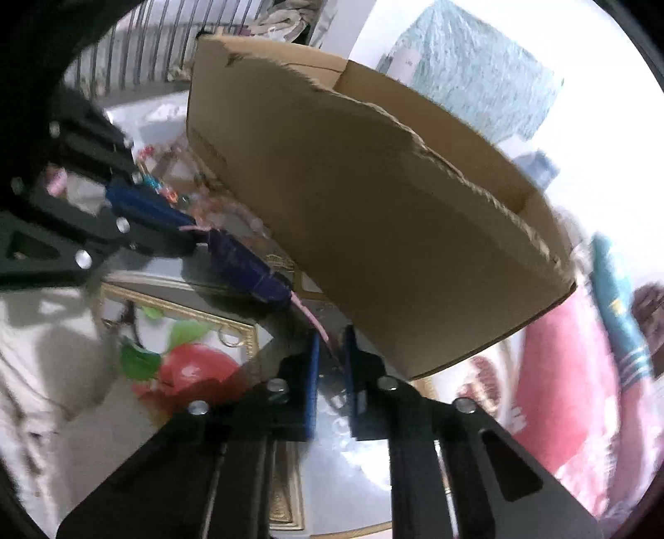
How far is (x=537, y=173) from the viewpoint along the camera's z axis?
4.281ft

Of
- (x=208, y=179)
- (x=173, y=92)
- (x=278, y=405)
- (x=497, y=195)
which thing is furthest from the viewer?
(x=173, y=92)

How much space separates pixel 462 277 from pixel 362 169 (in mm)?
69

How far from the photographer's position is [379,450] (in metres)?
0.116

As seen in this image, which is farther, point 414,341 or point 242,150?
point 242,150

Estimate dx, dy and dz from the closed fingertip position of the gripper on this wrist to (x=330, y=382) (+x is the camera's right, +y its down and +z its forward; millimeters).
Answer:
(0, 24, 4)

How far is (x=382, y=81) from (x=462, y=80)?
6.525 feet

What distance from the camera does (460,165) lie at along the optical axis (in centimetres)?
26.8

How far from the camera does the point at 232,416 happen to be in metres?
0.062

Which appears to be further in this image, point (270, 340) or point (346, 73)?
point (346, 73)

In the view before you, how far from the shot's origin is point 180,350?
0.116 m

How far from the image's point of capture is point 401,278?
0.128 m

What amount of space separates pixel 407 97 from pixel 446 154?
3.62 inches

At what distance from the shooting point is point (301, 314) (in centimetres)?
15.4

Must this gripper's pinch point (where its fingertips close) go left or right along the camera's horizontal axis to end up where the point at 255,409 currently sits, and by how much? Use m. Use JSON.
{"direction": "left", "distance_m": 0.023}

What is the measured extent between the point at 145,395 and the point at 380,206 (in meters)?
0.158

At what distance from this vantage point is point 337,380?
0.135m

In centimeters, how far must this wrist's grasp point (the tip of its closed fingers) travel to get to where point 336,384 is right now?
2.6

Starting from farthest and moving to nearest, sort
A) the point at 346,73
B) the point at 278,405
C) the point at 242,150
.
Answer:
the point at 346,73 > the point at 242,150 > the point at 278,405

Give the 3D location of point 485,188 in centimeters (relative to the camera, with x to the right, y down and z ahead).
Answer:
(19.4, -10.7, 26.0)

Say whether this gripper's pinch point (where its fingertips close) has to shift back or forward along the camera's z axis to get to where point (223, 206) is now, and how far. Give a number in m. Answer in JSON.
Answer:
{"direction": "forward", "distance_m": 0.054}

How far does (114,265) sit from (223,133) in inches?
5.18

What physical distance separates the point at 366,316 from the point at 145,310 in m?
0.138

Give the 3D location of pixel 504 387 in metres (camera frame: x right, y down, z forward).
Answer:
(0.155, 0.100, 0.169)

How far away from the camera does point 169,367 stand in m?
0.110

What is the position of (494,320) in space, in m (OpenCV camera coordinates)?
(0.080, 0.022, 0.103)
